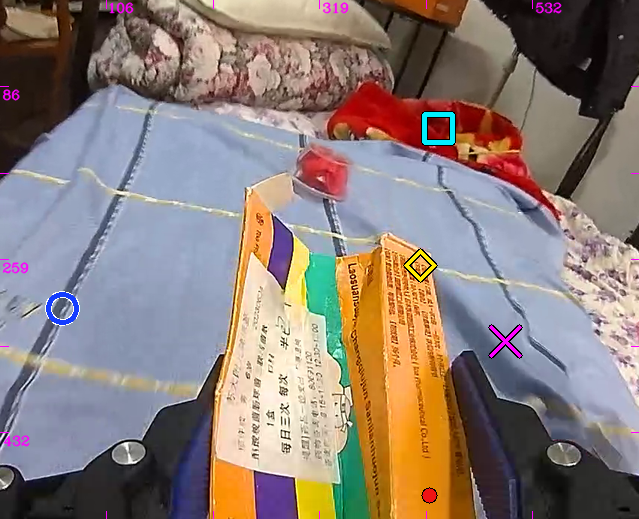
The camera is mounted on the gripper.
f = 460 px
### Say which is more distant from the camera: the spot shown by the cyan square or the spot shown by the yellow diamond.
The spot shown by the cyan square is further.

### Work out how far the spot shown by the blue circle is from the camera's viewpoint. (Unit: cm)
Looks like 22.1 centimeters.

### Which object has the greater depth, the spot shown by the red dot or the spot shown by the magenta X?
The spot shown by the magenta X.

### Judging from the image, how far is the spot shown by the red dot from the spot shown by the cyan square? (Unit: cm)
Roughly 114.1 centimeters.

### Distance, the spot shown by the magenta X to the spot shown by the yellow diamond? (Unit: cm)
Estimated: 18.5 centimeters.

